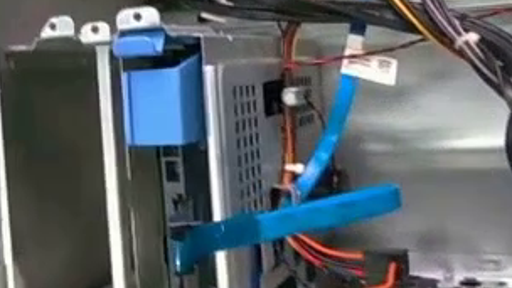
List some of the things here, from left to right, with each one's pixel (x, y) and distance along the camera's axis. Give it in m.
silver metal bracket: [142, 17], 0.234 m
blue plastic drive bracket: [162, 106], 0.232 m
blue plastic drive bracket: [245, 229], 0.181 m

